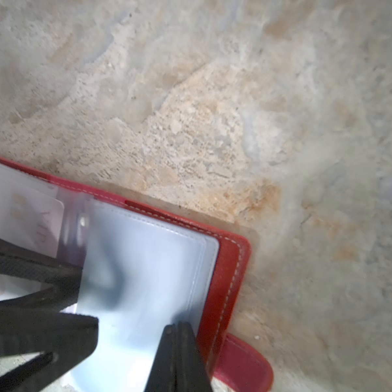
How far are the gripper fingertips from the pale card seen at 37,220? Approximately 93 millimetres.
